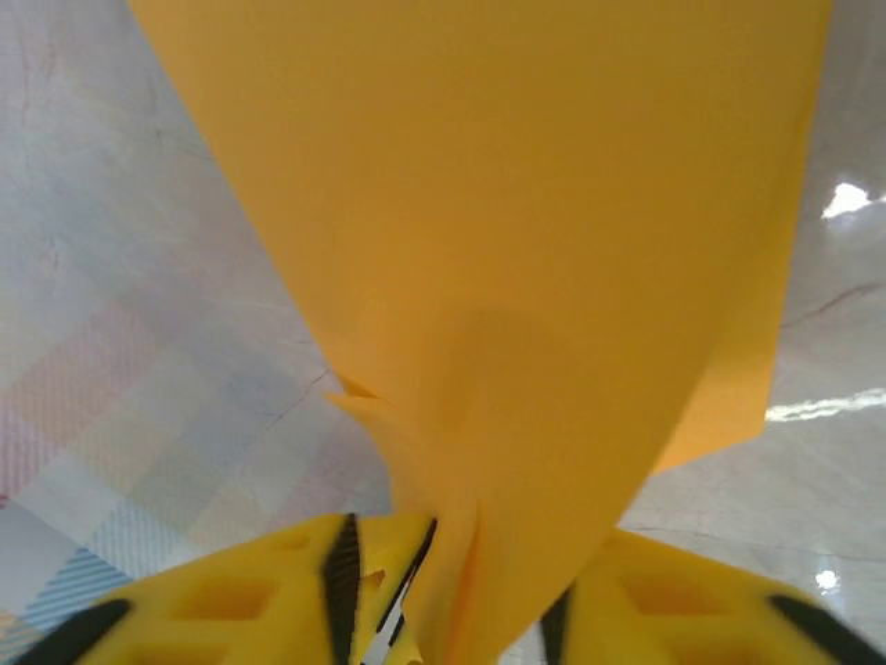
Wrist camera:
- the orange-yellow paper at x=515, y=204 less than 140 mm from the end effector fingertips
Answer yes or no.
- yes
